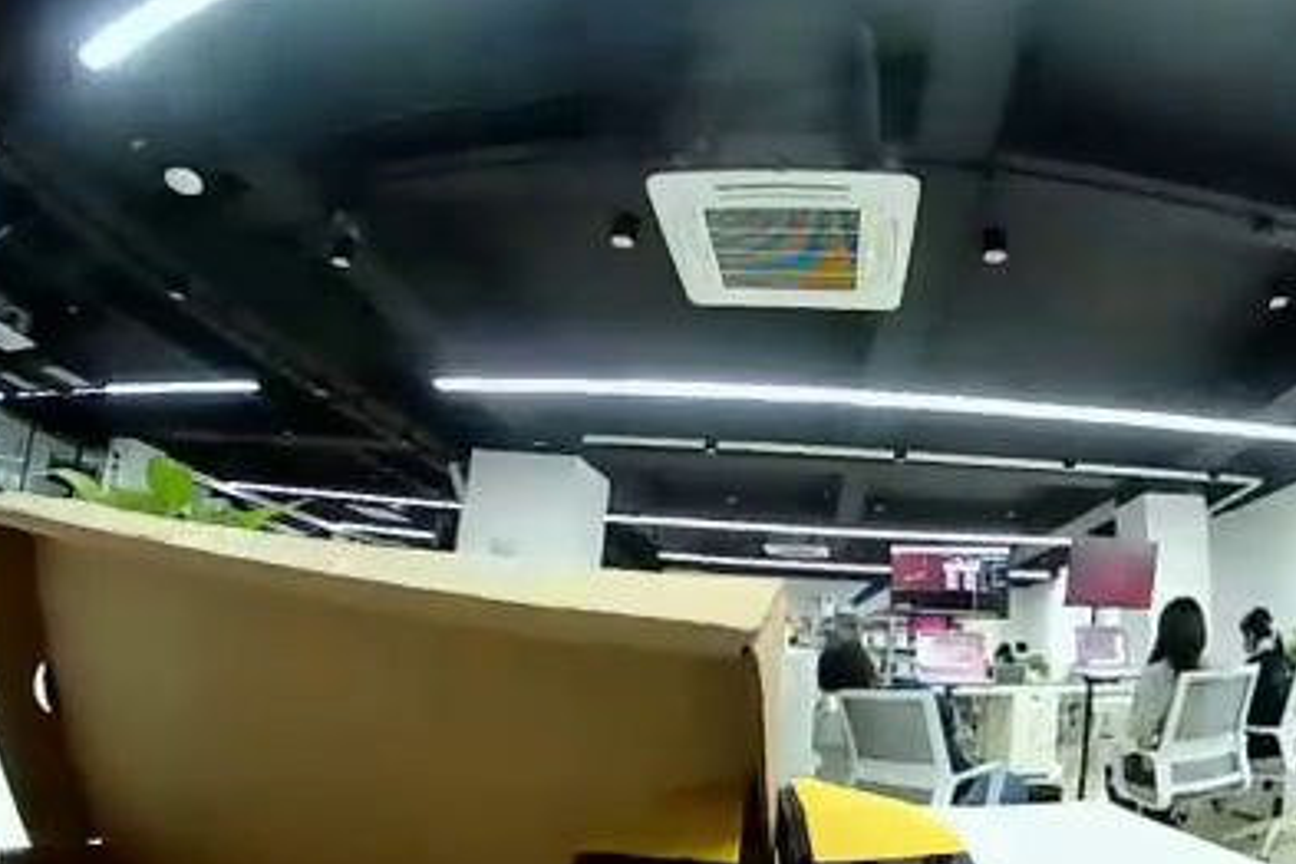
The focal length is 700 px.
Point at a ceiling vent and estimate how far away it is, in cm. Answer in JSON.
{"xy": [763, 242], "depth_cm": 259.8}
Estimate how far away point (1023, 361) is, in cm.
358.8
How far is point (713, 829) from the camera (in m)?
0.089
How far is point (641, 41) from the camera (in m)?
1.894
